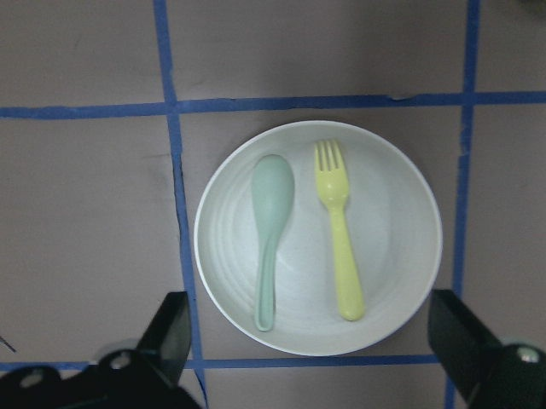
(1) The grey-green spoon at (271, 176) sideways from the fingers: how far in millimeters? Format: JSON Count right as positive.
Solution: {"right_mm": -22}
(2) how far is the grey-green spoon off the gripper line vertically in the hand cam
Answer in millimeters. Format: JSON Use signs: + is down.
Solution: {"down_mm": -25}
(3) Forward gap along the tool axis between gripper tips and the grey-green spoon in millimeters? Format: JSON
Solution: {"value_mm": 175}
